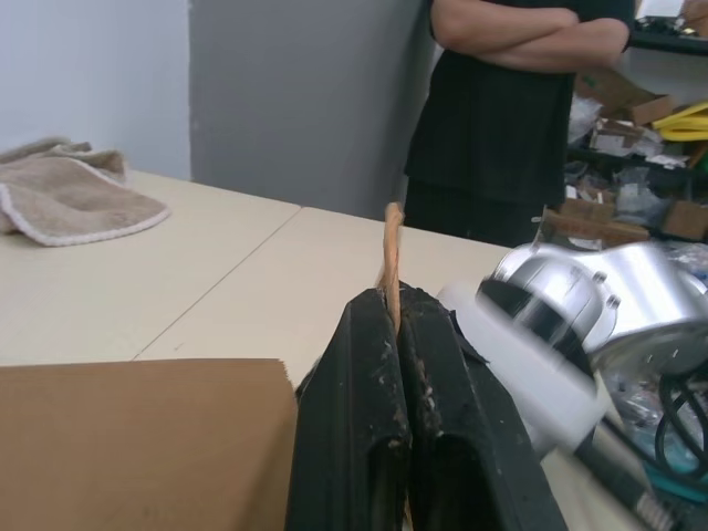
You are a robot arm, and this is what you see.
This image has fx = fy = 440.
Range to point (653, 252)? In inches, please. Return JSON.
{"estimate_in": 8.9}
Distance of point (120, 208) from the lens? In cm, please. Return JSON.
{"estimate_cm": 56.2}
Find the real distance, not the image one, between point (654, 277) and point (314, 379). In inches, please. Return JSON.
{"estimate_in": 8.4}
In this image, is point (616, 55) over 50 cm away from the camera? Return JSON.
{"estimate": true}
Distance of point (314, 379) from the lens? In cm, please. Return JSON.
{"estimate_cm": 6.8}
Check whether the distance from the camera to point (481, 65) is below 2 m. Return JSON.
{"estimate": true}
